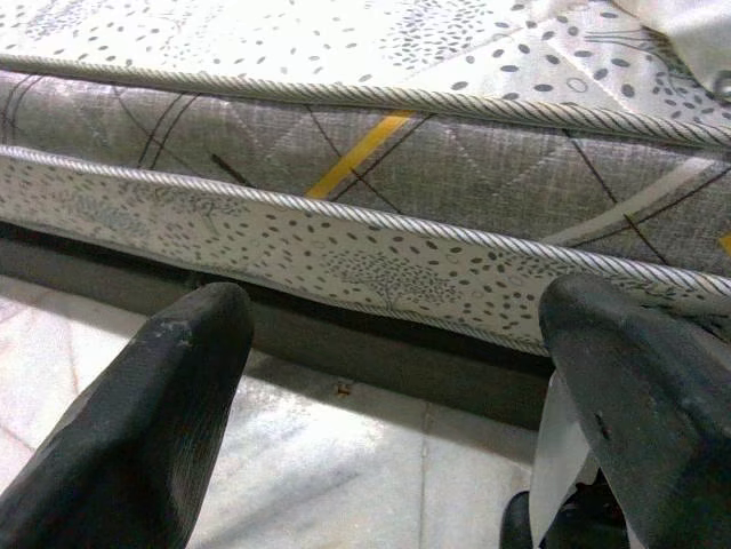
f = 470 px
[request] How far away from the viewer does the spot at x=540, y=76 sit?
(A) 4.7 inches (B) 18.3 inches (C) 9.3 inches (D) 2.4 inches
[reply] C
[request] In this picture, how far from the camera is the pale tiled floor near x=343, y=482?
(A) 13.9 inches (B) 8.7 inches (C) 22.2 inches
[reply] C
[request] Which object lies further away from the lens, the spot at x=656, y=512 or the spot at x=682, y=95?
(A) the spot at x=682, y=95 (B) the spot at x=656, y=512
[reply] A
